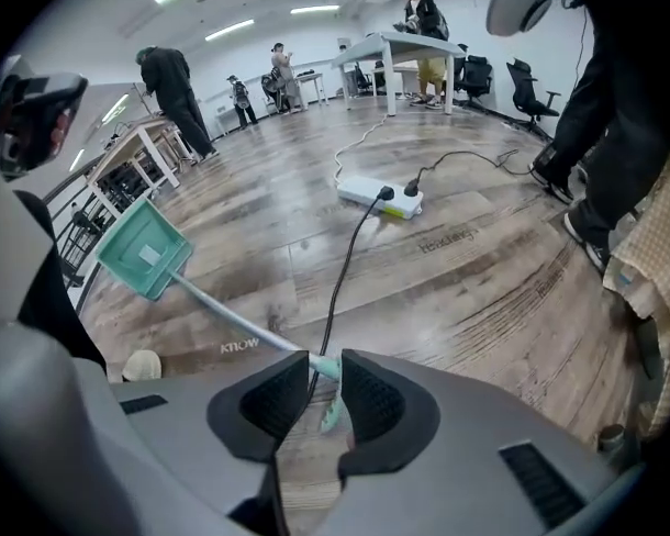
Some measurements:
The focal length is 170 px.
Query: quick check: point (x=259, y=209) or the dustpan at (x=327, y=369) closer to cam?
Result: The closer one is the dustpan at (x=327, y=369).
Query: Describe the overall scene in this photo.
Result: A gripper with dark jaws is in the foreground of a bright room with a wood-look floor, next to a long-handled green scoop. A white power strip with black plugs lies on the floor nearby. Several people stand around the room, with tables and black office chairs toward the back.
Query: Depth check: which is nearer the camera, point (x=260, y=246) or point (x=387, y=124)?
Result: Should be point (x=260, y=246).
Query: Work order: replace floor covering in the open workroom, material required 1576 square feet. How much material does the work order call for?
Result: The work order calls for 1576 square feet of material.
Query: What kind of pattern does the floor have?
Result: Wood grain planks
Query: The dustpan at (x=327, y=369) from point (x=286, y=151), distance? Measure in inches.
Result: It's about 43.6 inches.
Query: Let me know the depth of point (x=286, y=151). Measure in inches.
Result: Close to 33.7 inches.
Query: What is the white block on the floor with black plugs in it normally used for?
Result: Powering several electrical devices
